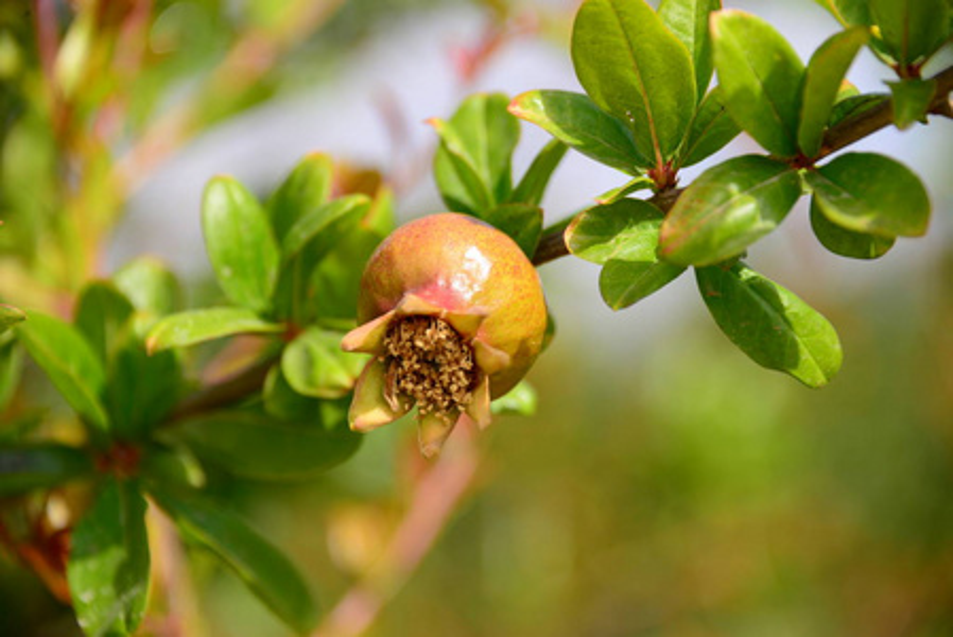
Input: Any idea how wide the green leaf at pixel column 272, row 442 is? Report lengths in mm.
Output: 14 mm
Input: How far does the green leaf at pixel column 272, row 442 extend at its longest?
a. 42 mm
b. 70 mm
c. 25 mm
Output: a
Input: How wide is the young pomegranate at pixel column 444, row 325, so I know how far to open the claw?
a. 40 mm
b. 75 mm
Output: a
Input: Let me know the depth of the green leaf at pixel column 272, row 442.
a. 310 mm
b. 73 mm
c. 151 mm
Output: a
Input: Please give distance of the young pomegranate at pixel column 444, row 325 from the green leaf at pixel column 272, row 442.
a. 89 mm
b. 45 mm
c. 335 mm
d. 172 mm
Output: a
